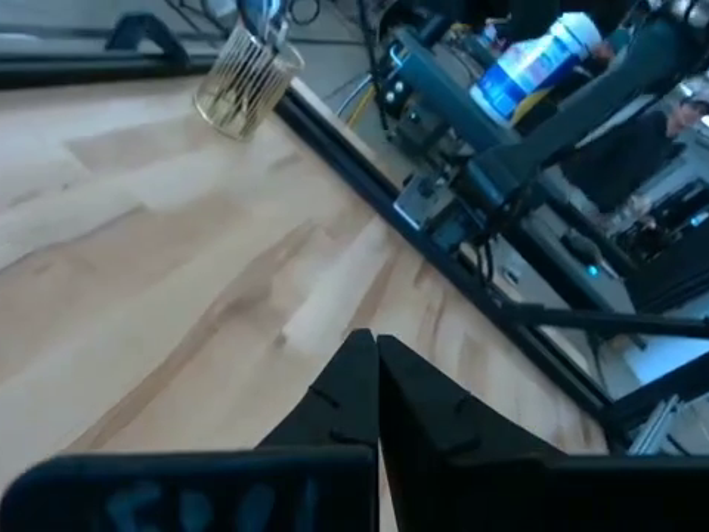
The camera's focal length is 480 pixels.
The cup at (248, 82) is how far from the camera? (in inches)
19.4in.

Where along the depth axis is point (278, 160), counting from the camera? (in inches)
22.1in.

What's the depth of point (234, 175) in this frame? (in inches)
18.7in.

depth of point (389, 262)
(in inches)
22.7in.

